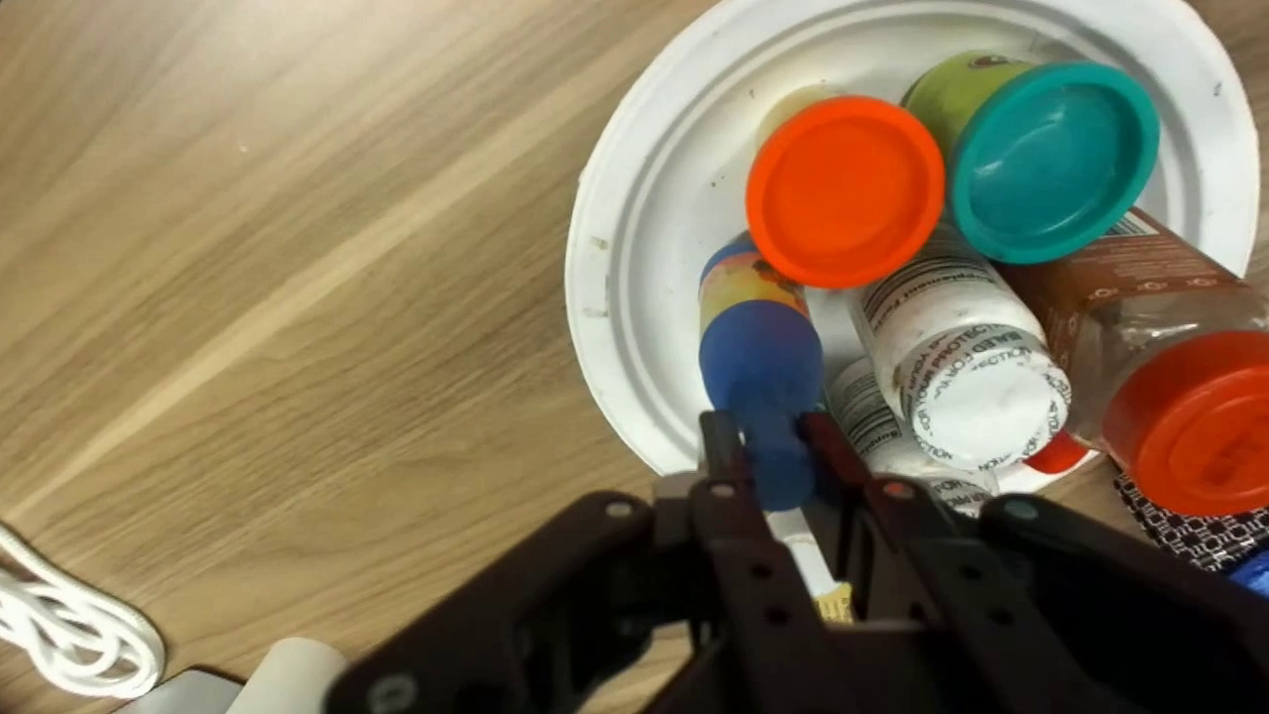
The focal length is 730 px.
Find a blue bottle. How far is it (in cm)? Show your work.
Pixel: (759, 340)
Endpoints: (706, 391), (822, 353)
Span in the image = sqrt((822 - 706)^2 + (391 - 353)^2) = 122 px
Physical span: about 3.2 cm
Distance from the camera = focal length * physical span / span in the image = 730 * 3.2 / 122 = 19.1 cm
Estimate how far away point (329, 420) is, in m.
0.31
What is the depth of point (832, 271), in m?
0.20
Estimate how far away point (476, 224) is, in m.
0.26
